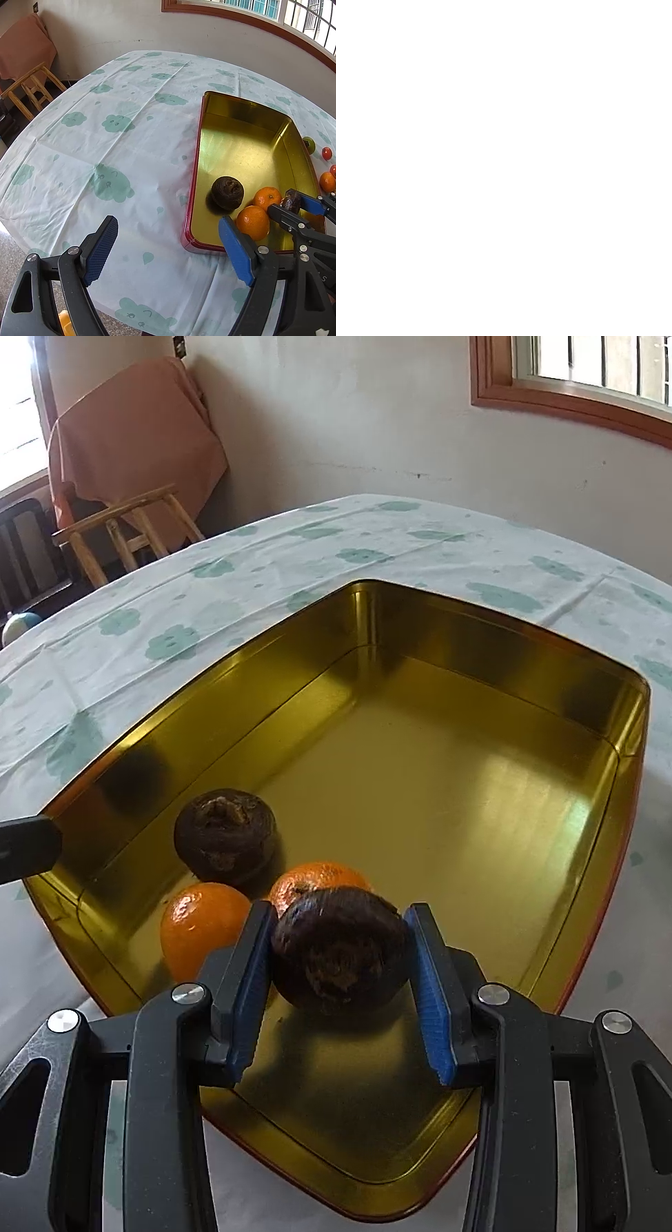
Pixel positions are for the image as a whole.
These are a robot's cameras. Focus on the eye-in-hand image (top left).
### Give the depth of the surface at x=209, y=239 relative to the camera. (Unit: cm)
approximately 15.5 centimetres

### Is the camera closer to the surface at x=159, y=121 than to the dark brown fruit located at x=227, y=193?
no

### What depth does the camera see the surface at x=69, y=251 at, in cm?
approximately 6.5 centimetres

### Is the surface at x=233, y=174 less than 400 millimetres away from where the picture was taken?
yes

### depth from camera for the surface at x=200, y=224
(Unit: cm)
approximately 16.5 centimetres

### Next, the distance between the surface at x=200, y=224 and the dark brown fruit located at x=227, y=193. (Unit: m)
approximately 0.045 metres

